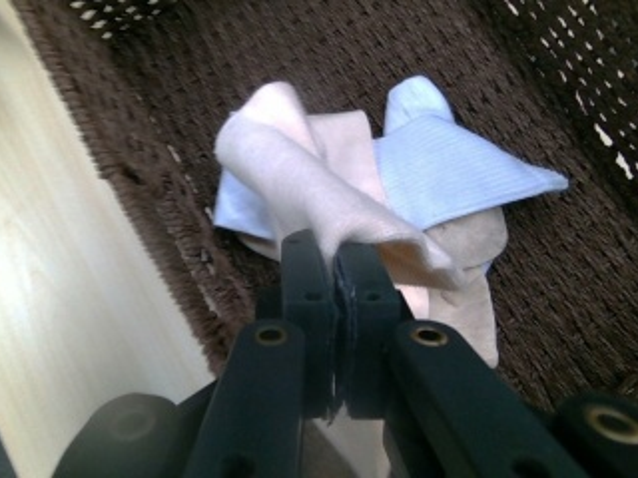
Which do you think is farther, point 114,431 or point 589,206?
point 589,206

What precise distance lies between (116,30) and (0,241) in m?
0.174

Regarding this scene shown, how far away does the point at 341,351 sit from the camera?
86 mm

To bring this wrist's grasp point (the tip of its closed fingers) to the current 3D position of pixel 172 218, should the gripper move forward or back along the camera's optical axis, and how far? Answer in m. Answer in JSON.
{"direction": "forward", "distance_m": 0.116}

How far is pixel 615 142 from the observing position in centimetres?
28.0

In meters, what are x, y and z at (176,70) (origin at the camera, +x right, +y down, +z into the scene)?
(-0.103, -0.121, 0.304)

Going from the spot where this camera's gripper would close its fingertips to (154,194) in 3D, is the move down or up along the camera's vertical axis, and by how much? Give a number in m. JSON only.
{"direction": "up", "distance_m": 0.030}

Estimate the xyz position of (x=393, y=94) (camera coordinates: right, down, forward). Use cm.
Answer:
(4.8, -9.5, 28.8)

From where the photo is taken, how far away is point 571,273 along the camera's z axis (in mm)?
280

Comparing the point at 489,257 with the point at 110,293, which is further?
the point at 110,293

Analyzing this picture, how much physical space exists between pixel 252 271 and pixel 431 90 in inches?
6.50

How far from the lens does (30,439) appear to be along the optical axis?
275mm

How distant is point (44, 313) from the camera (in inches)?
11.29

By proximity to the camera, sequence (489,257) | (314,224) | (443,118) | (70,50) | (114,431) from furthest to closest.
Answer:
(443,118)
(489,257)
(70,50)
(314,224)
(114,431)

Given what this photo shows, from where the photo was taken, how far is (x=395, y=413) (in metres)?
0.075

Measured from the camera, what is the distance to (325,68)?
0.301 m

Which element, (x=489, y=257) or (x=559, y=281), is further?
(x=559, y=281)

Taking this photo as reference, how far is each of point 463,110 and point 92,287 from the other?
0.279 metres

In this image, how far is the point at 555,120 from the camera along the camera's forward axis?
29.3 cm

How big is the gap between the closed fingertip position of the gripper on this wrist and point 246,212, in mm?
161

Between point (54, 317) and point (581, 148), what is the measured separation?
1.209ft

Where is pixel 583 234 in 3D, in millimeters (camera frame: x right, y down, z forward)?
(164, -3, 283)

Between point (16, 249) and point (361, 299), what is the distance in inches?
12.19

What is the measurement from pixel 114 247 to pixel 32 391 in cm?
11.2

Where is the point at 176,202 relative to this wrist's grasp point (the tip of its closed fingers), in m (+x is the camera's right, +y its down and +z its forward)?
(-0.079, -0.027, 0.121)

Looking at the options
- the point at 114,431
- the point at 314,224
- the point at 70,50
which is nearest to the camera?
the point at 114,431

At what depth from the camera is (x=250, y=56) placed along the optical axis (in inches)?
11.96
